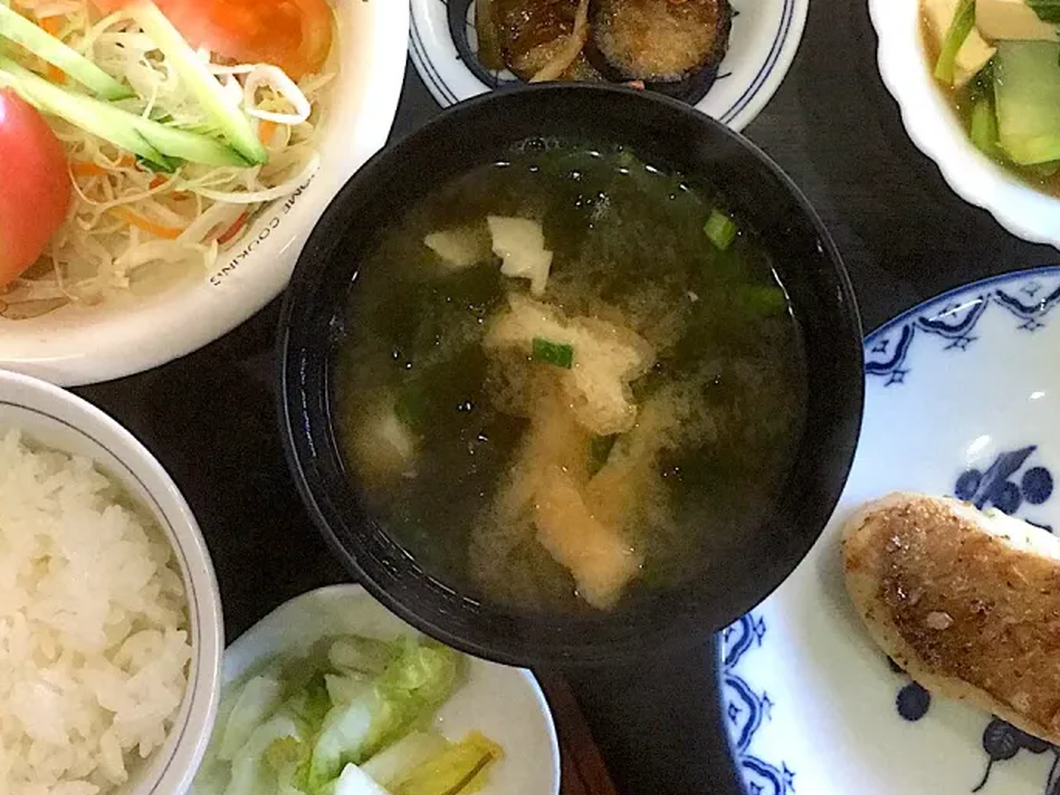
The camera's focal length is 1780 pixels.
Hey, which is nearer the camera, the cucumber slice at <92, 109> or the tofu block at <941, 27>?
The cucumber slice
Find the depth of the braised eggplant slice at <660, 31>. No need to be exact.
~426 millimetres
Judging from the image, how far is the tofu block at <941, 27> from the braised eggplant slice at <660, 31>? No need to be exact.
~67 millimetres
